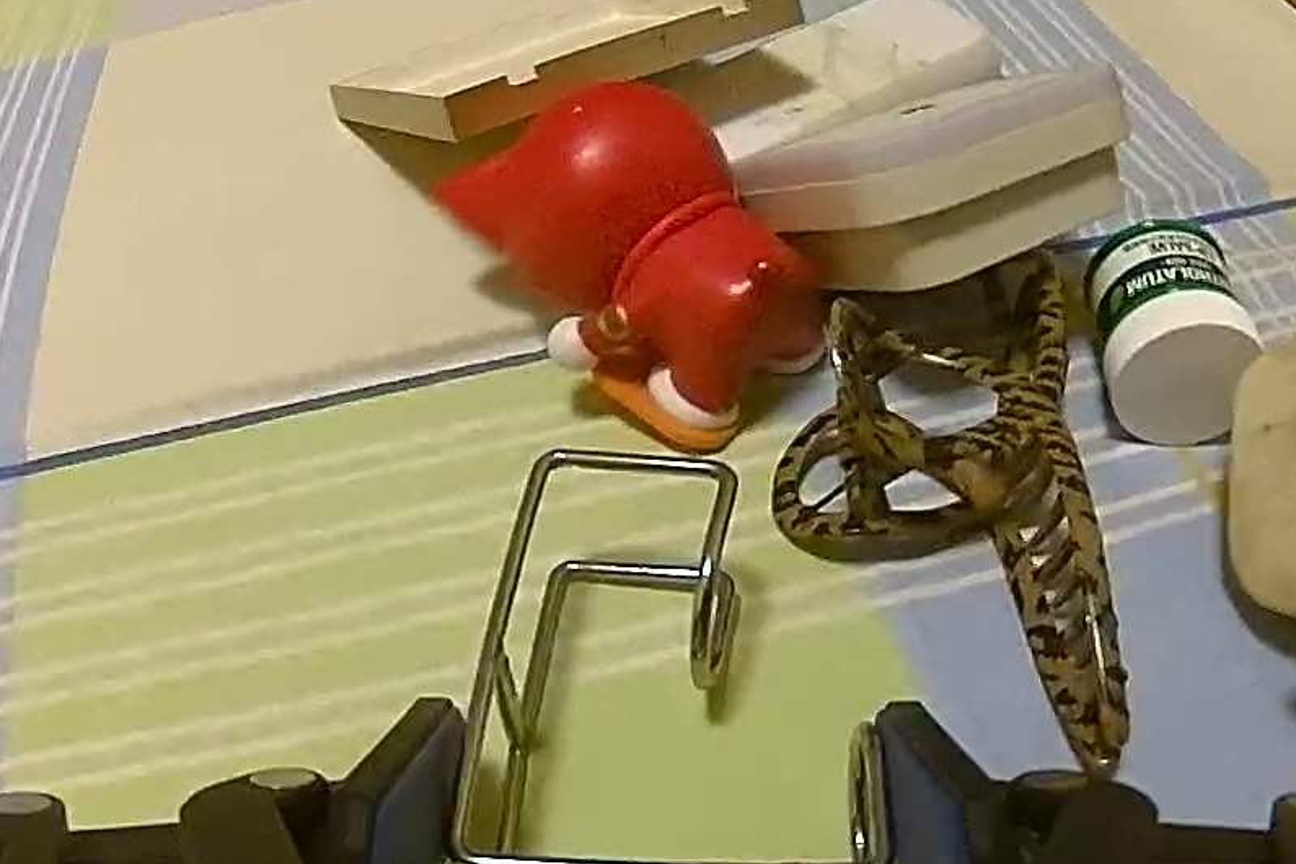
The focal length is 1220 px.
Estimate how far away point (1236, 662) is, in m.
0.185
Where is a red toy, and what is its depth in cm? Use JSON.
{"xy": [617, 207], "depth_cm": 21.4}
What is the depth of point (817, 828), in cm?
16.9
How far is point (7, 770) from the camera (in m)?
0.172
